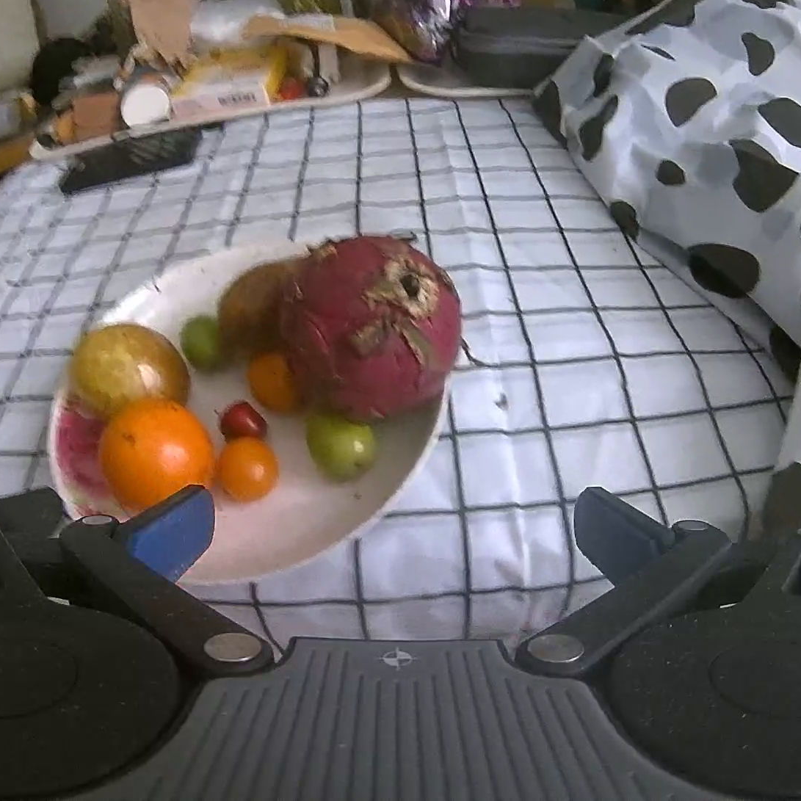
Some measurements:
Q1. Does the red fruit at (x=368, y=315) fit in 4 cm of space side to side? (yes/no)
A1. No

